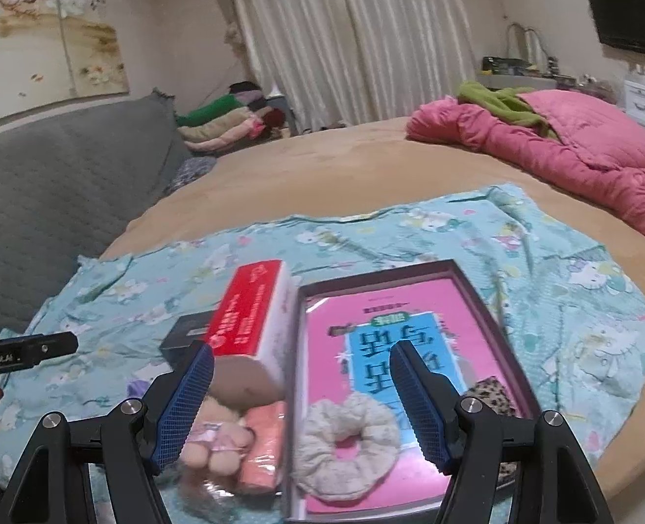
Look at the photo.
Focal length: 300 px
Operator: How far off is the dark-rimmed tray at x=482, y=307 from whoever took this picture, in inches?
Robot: approximately 12.5 in
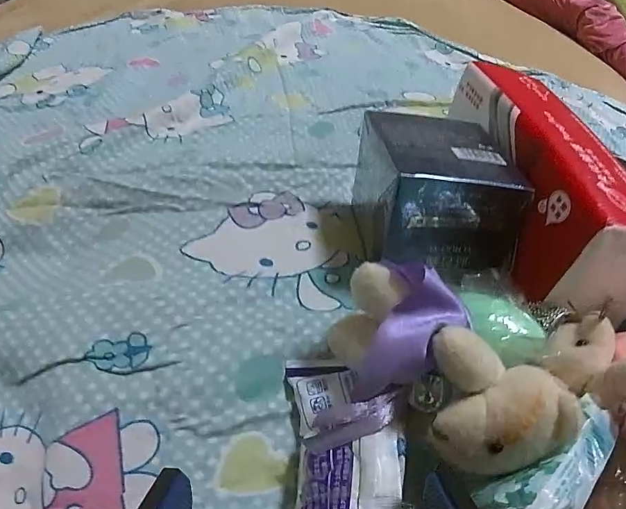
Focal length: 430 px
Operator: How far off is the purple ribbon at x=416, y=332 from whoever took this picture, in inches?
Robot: approximately 5.2 in
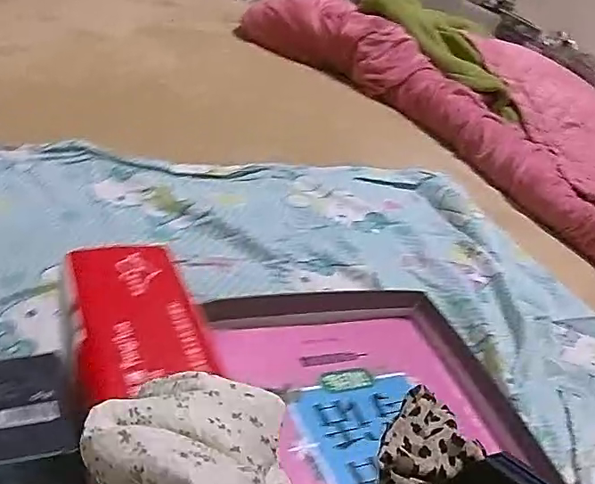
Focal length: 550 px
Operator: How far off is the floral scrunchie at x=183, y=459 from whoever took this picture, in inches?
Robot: approximately 4.1 in
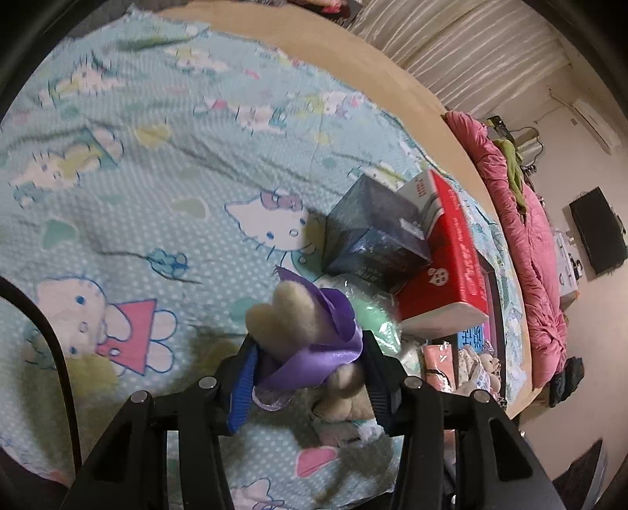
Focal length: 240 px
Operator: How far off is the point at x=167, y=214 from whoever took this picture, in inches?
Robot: approximately 5.9 in
